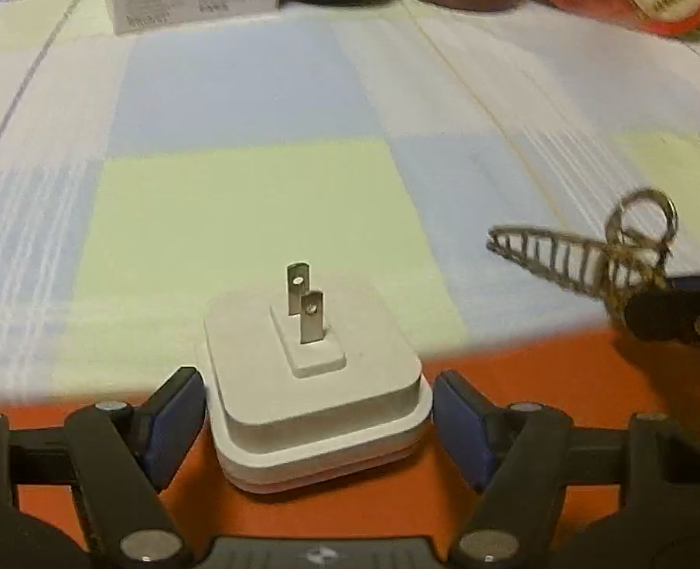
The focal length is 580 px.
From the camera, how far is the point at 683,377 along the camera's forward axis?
0.657 feet

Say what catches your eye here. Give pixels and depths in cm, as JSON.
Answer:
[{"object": "plug", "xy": [313, 391], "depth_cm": 14.4}]

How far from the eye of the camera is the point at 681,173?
0.982 feet

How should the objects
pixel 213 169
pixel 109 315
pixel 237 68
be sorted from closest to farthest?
1. pixel 109 315
2. pixel 213 169
3. pixel 237 68

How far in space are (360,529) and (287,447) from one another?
37 millimetres

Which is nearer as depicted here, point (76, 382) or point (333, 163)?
point (76, 382)

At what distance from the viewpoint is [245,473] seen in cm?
14.2

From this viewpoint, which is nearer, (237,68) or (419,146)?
(419,146)

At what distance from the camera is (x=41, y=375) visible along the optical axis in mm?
180

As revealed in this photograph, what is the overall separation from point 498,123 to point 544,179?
0.054m

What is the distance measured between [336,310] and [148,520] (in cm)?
10.0

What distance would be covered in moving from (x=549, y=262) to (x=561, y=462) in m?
0.165

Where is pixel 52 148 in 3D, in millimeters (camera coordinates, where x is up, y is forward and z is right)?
(70, 273, -158)

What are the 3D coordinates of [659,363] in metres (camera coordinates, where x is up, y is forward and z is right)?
(-0.033, 0.205, 0.122)

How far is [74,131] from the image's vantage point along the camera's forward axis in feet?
0.928

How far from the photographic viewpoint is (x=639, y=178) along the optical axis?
0.955 ft

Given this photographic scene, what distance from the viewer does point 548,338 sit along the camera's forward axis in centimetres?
21.2

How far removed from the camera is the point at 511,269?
0.771ft
